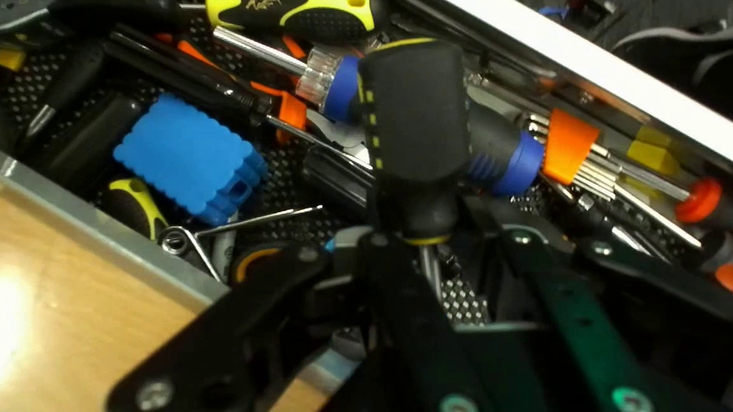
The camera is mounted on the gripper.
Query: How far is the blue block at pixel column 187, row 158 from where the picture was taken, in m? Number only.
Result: 0.287
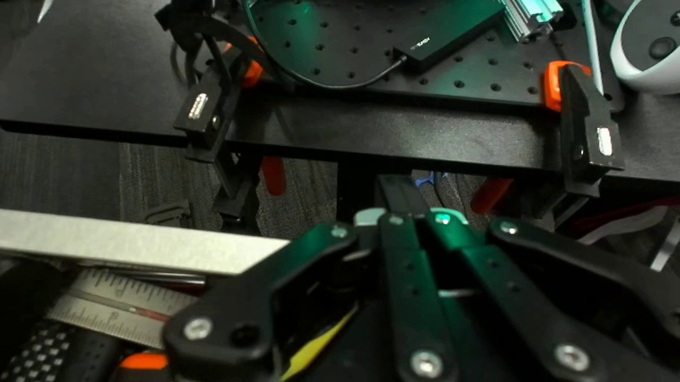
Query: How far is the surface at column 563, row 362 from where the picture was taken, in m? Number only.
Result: 0.066
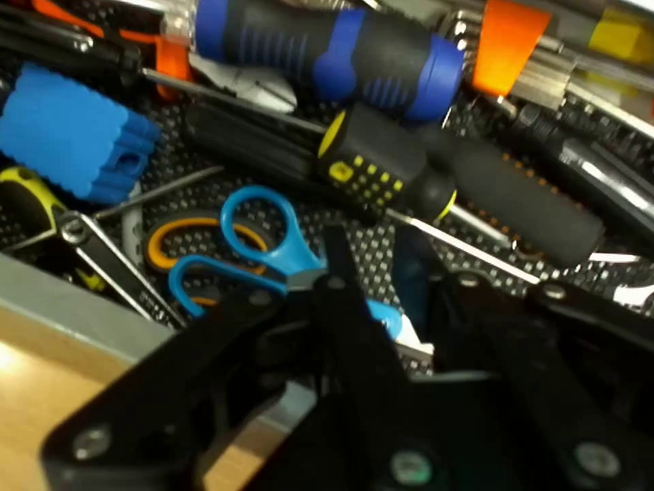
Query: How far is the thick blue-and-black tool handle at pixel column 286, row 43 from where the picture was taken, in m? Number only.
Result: 0.234
